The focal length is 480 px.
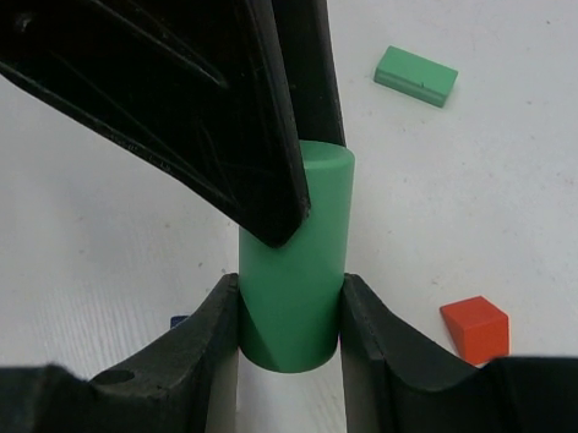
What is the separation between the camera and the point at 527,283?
30.2cm

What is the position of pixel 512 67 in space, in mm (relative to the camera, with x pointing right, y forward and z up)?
(172, 364, 114)

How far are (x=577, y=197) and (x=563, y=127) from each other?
0.056 m

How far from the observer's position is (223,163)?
3.99 inches

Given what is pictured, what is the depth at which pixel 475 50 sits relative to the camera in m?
0.370

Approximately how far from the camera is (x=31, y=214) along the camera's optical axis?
0.316 meters

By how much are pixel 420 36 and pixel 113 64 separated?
336 mm

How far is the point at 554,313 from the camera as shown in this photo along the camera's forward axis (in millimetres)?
292

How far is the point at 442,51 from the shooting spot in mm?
369

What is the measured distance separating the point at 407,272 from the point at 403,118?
0.112 metres

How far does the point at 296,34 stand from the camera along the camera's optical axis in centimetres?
10.9

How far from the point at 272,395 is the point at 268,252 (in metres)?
0.174

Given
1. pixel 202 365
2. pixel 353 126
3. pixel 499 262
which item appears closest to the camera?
pixel 202 365

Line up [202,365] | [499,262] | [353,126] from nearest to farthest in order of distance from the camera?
[202,365], [499,262], [353,126]

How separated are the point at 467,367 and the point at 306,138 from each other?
0.069 meters

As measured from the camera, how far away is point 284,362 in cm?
13.0

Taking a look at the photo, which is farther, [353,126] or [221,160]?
[353,126]

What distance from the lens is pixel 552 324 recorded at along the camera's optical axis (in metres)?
0.289

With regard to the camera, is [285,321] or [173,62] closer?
[173,62]

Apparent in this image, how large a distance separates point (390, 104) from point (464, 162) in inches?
2.64

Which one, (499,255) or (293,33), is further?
(499,255)

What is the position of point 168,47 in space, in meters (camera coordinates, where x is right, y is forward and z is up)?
(-0.022, 0.089, 0.031)

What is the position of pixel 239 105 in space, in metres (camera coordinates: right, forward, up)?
(-0.010, 0.095, 0.022)
